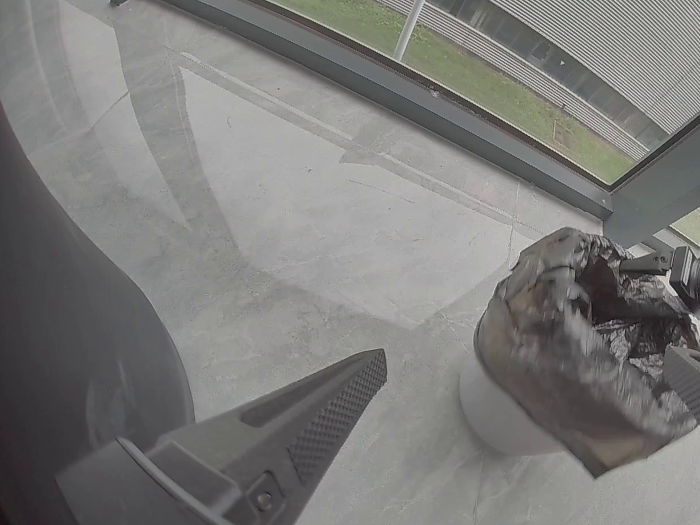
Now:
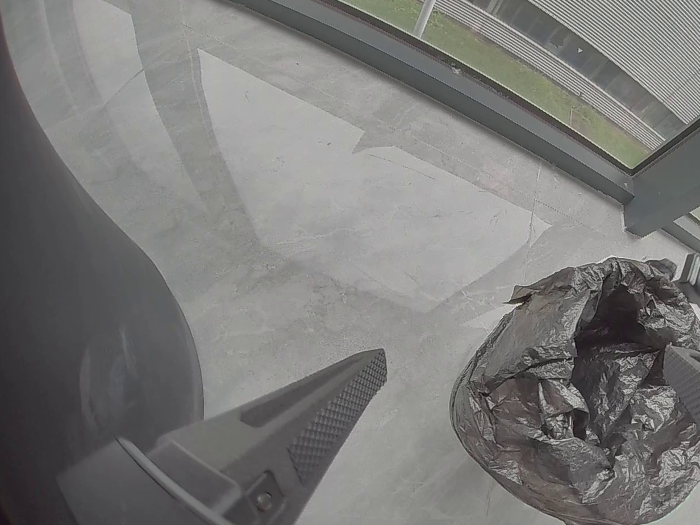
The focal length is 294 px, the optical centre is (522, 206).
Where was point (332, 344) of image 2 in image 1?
[317, 368]
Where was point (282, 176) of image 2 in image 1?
[264, 203]
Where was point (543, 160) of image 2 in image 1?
[522, 179]
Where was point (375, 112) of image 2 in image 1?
[355, 136]
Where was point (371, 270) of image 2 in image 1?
[353, 295]
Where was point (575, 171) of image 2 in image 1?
[553, 189]
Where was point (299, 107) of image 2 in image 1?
[280, 133]
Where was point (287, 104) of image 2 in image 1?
[268, 130]
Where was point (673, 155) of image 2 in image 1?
[654, 168]
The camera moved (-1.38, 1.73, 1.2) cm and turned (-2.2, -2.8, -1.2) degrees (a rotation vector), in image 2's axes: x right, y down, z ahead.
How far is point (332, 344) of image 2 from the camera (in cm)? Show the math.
Same point in image 1: (317, 368)
Lens distortion: too large to triangulate
Estimated depth ≈ 29.7 cm
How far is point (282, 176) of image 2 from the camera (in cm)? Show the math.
Same point in image 1: (264, 203)
Lens distortion: too large to triangulate
Estimated depth ≈ 34.7 cm
